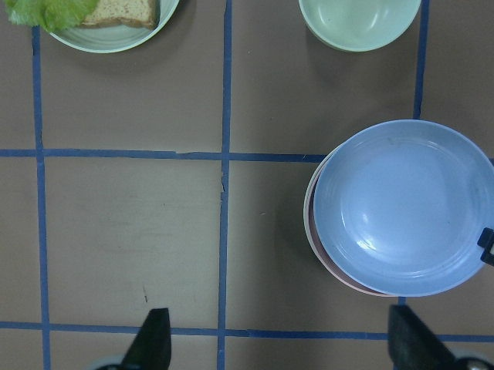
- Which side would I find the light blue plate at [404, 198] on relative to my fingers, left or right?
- Right
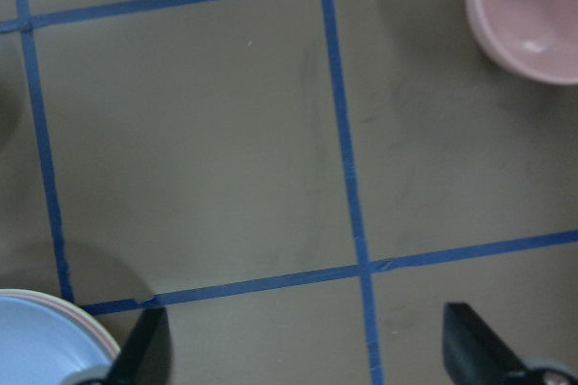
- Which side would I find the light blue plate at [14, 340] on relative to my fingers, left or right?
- Left
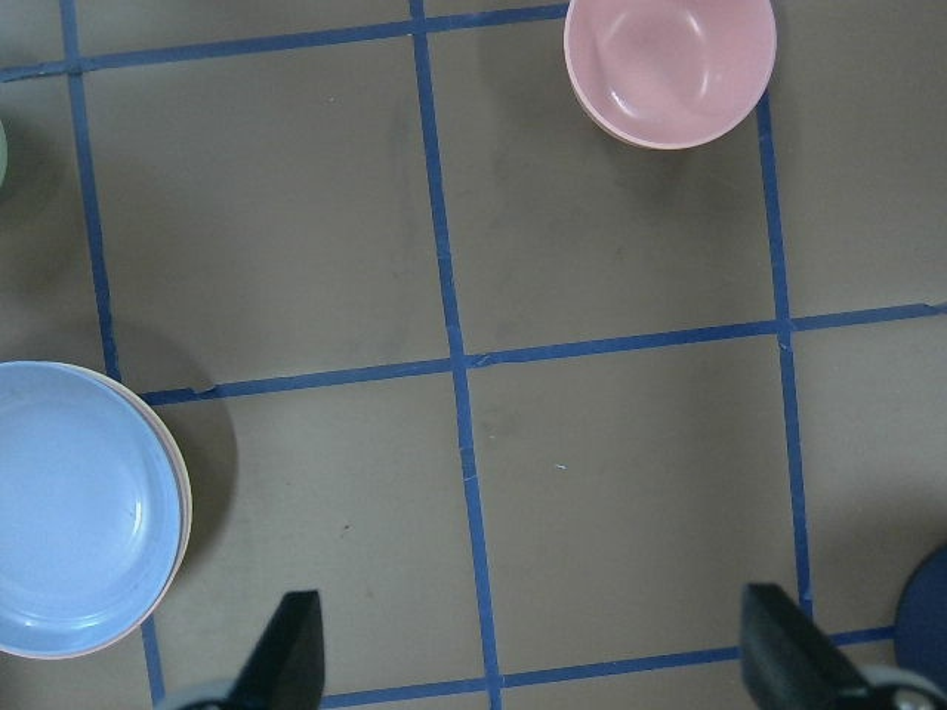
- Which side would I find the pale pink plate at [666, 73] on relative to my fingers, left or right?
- Right
